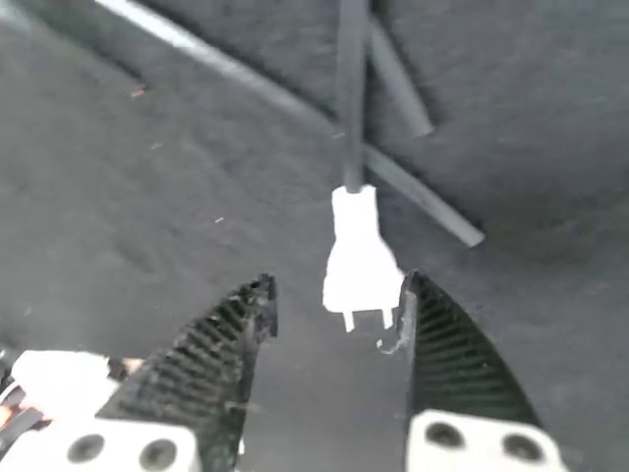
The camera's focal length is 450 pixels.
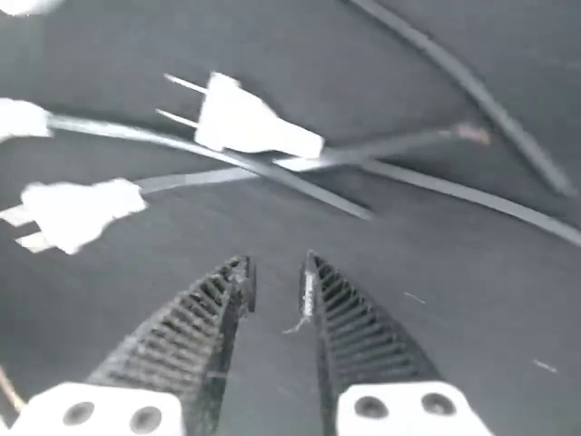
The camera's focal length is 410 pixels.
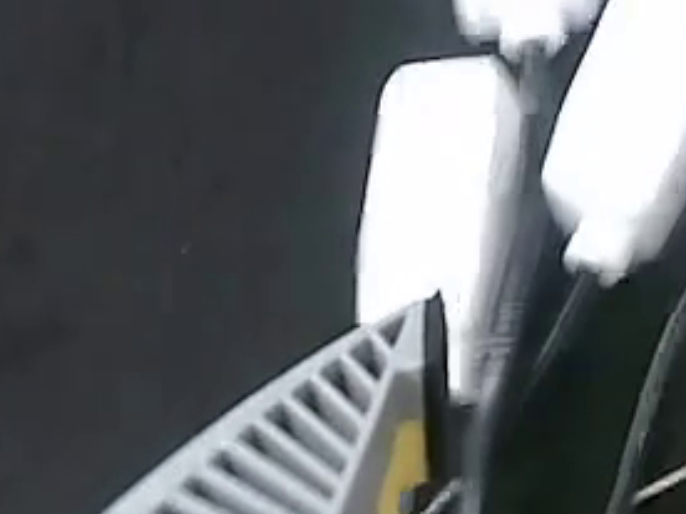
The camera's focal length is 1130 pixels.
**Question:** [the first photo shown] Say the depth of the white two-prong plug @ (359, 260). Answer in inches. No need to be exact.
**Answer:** about 5 inches

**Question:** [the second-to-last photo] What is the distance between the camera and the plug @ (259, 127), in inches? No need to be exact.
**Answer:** about 6 inches

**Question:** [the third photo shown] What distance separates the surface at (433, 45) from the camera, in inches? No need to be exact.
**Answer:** about 9 inches

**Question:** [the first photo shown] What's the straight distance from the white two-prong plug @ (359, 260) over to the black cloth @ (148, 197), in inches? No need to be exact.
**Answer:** about 3 inches

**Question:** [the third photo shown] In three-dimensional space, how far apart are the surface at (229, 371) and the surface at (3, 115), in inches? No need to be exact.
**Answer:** about 3 inches

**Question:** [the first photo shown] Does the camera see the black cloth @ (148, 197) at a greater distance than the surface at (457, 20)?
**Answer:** yes

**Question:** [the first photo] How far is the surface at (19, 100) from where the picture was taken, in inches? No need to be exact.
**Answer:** about 5 inches

